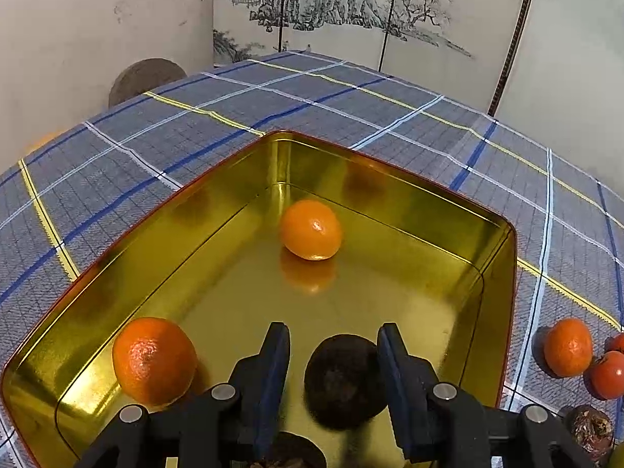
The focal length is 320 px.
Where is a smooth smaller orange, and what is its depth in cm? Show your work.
Pixel: (310, 228)
Endpoints: (279, 230), (342, 230)
Apparent span = 342 − 279 = 63 px
True span ≈ 3.7 cm
Distance from the camera = focal length × true span / apparent span = 320 × 3.7 / 63 = 18.8 cm
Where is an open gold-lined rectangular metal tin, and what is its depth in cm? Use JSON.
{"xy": [386, 190], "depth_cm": 20.8}
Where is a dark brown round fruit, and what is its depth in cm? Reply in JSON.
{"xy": [343, 382], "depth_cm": 11.6}
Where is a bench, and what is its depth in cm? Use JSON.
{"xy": [386, 108], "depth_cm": 39.7}
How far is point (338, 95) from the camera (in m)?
0.41
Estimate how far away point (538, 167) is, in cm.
35.8
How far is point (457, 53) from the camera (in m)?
0.74
